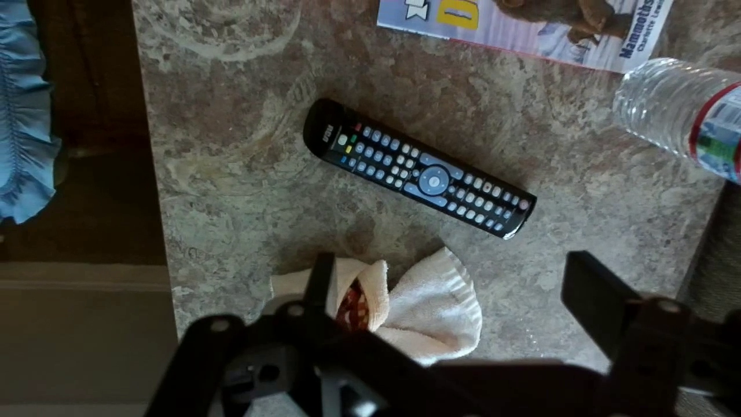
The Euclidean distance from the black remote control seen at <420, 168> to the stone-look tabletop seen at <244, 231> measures 175 millimeters.
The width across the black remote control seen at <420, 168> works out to 46 millimeters.
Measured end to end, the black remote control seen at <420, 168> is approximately 214 millimeters.
